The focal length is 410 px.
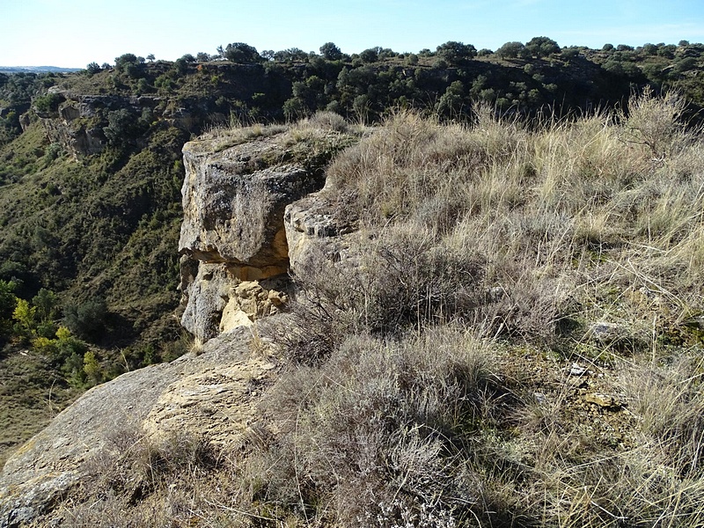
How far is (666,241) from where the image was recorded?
2785 millimetres

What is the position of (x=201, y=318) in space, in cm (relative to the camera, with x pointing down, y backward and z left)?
(112, -839, 309)

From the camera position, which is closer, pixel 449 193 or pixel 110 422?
pixel 110 422

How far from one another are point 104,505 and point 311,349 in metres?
1.33

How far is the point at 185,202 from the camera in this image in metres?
8.73

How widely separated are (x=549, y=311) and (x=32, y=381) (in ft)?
78.7

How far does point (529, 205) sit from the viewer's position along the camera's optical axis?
374cm

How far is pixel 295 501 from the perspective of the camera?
68.9 inches

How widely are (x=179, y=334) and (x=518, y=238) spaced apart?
22.0 metres

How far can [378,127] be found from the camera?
708 cm

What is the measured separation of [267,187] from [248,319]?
6.93ft

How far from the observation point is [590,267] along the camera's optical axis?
2.81 meters

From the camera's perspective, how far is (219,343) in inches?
157

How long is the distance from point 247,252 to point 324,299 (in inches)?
148

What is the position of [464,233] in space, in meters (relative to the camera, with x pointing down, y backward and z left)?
(-0.24, -3.26, -0.90)

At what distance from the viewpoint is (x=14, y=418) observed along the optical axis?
46.7ft

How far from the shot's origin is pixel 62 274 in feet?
92.4

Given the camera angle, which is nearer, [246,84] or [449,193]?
[449,193]

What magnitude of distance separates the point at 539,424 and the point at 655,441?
42 centimetres

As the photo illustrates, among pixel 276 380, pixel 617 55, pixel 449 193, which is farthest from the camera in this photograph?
pixel 617 55

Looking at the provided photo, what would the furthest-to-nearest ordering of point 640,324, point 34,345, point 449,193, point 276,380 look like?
point 34,345 → point 449,193 → point 276,380 → point 640,324

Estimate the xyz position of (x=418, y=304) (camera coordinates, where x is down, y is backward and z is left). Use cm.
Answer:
(26, -254, -41)

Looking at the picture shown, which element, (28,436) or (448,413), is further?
(28,436)
